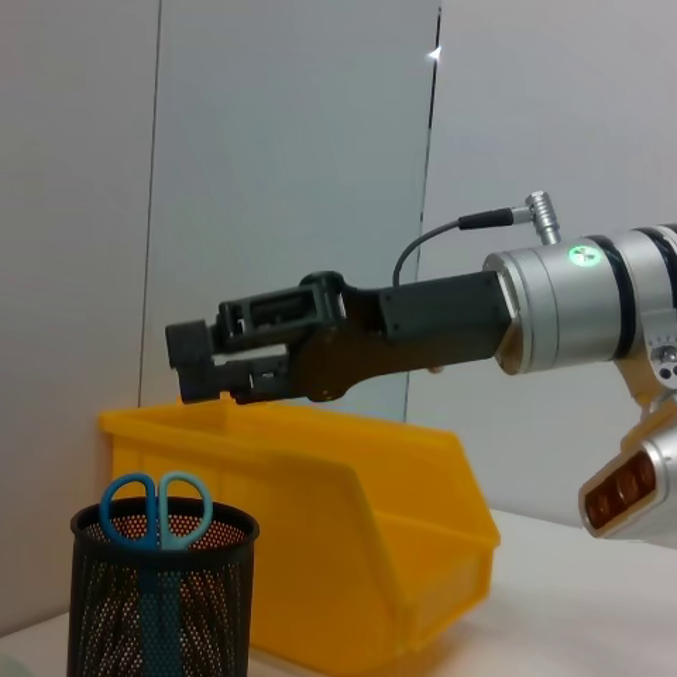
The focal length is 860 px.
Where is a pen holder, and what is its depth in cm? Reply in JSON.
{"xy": [162, 593], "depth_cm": 34.9}
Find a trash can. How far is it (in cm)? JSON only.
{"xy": [310, 535], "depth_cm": 46.1}
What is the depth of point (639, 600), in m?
0.622
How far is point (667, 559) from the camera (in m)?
0.721
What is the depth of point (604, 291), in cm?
37.8
